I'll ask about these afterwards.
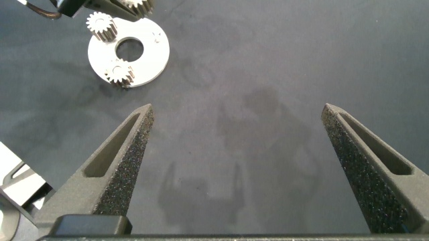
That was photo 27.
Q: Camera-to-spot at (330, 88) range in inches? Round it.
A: Around 16 in
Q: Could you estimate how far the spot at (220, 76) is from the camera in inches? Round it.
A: Around 16 in
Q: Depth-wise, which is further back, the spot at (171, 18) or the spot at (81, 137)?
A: The spot at (171, 18)
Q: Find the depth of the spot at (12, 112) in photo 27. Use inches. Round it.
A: Around 14 in
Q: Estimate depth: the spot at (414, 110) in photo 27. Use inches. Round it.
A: Around 16 in
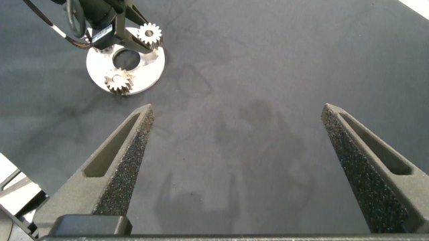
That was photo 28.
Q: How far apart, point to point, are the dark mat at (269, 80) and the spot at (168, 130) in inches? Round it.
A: Around 9 in
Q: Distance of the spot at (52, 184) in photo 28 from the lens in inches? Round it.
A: Around 13 in
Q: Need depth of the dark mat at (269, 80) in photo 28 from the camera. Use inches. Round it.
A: Around 17 in
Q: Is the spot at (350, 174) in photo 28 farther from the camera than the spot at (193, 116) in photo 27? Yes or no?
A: No
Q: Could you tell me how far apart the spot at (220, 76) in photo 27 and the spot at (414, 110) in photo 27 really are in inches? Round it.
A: Around 15 in
